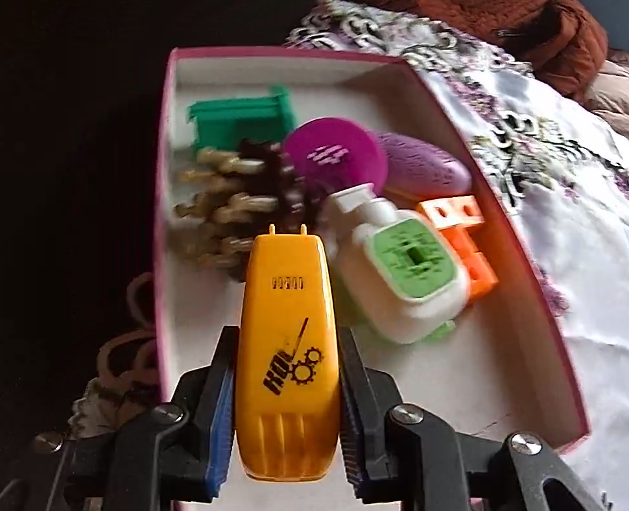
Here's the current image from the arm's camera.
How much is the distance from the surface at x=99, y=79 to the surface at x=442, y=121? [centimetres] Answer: Approximately 26.4 cm.
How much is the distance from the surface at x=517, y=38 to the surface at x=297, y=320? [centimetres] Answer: Approximately 72.8 cm.
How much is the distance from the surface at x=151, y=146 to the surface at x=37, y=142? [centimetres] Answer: Approximately 8.6 cm.
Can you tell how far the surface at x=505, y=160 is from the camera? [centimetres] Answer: It's roughly 30.9 cm from the lens.
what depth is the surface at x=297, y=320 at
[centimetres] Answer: Roughly 10.1 cm from the viewpoint.
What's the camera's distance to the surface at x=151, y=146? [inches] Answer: Somewhere near 9.1 in.
